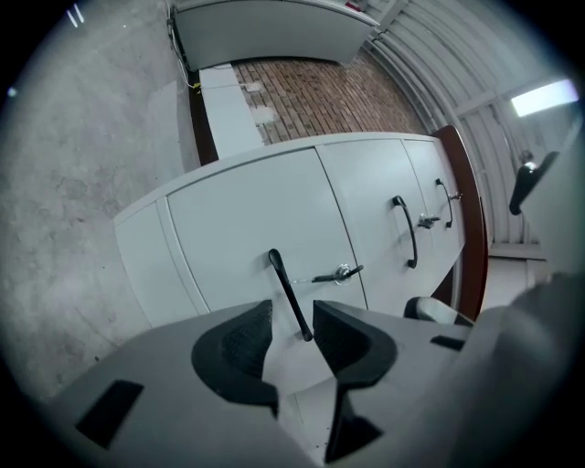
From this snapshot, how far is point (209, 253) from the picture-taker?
120mm

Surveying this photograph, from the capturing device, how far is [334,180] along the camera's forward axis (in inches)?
5.92

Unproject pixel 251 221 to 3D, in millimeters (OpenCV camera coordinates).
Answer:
(-38, -11, 131)

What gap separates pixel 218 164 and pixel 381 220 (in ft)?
0.681

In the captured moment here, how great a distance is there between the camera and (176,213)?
11.3cm

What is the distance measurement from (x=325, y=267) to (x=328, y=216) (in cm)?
5.7

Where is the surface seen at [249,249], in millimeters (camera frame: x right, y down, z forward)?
(-39, 16, 129)

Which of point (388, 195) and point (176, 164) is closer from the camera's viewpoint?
point (388, 195)

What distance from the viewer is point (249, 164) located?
13.2cm

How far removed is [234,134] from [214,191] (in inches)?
29.26

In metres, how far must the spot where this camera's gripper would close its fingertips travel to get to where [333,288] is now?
0.058

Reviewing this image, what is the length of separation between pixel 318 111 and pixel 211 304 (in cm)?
115.6

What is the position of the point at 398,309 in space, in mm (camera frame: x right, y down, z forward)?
(173, 123, 174)

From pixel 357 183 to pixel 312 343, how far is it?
205 mm

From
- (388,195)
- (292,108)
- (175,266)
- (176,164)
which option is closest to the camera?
(175,266)

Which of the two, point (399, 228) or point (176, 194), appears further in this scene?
point (399, 228)

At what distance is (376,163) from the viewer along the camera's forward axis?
0.167 m

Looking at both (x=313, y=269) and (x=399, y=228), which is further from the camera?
(x=399, y=228)

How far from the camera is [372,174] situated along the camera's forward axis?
165 mm

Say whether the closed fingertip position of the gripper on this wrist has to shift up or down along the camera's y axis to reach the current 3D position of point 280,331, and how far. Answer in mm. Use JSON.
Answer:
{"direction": "down", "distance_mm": 53}

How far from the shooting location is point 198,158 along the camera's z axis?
1.839 feet

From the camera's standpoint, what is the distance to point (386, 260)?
16.7 cm

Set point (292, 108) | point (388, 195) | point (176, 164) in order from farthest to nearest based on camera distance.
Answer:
1. point (292, 108)
2. point (176, 164)
3. point (388, 195)

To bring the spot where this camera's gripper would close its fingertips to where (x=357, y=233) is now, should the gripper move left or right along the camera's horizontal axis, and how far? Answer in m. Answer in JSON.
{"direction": "right", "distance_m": 0.073}

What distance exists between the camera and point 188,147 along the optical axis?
44.5 cm

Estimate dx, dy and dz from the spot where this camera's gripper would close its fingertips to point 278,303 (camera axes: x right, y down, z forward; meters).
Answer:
(-0.021, 0.019, 0.023)

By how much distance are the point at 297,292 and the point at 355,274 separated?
7.4 centimetres
